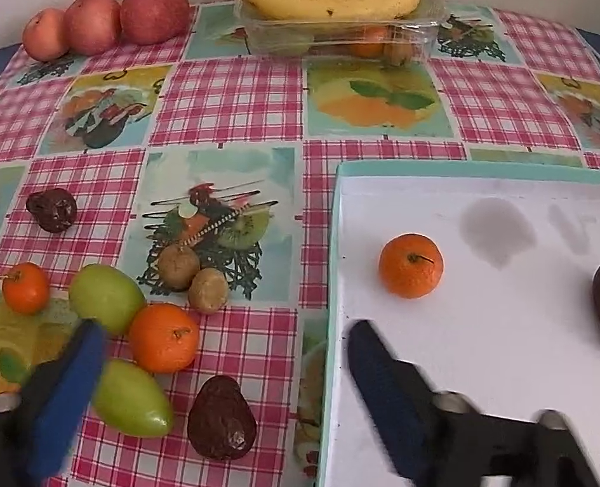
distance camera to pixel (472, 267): 23 centimetres.
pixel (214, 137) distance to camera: 29 centimetres.
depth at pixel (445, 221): 25 centimetres.
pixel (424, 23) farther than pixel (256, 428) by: 9 centimetres.
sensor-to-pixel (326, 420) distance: 17 centimetres.
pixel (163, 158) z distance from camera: 28 centimetres.
